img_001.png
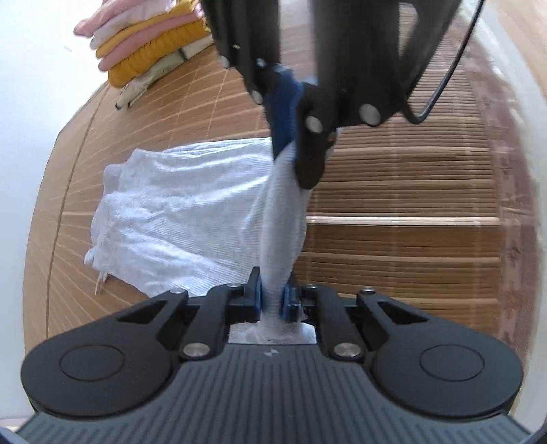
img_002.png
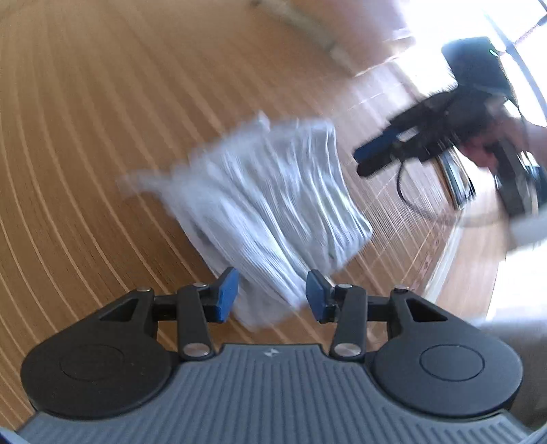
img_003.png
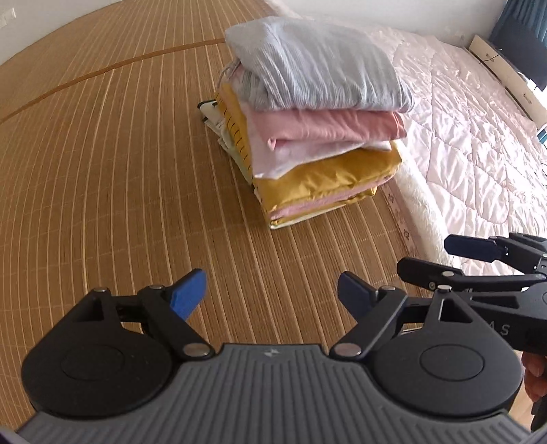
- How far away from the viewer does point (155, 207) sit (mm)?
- 336 mm
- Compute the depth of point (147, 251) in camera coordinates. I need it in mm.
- 311 mm
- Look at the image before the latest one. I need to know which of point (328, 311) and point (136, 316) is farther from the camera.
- point (328, 311)
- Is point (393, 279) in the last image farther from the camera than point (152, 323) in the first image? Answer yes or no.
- yes
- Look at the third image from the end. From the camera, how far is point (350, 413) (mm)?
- 42 mm
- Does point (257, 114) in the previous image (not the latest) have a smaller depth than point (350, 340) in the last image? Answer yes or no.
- no
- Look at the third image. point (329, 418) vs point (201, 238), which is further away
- point (201, 238)
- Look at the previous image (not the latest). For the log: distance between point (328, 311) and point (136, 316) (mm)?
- 78 mm
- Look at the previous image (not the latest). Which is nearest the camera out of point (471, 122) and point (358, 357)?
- point (358, 357)
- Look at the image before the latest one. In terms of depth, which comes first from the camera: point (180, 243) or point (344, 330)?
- point (344, 330)
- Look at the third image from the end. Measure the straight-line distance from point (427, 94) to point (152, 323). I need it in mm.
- 249 mm
